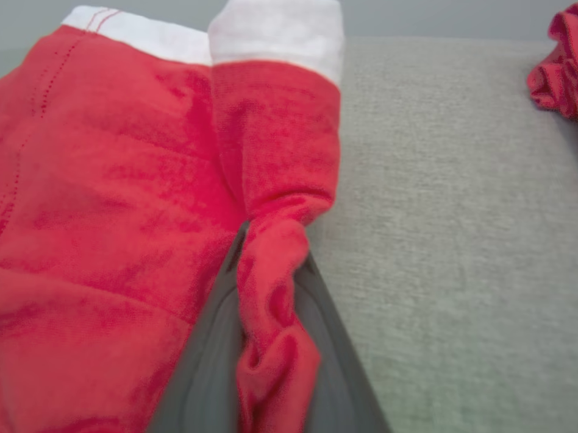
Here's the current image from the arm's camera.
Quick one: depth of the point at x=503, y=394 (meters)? 0.085 meters.
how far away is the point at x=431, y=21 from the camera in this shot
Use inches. 18.5 inches.
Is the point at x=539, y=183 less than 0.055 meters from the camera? Nope.
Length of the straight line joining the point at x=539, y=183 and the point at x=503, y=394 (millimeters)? 93 millimeters.
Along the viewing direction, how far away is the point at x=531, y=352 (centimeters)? 9.1 centimeters.
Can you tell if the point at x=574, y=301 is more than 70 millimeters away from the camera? Yep.
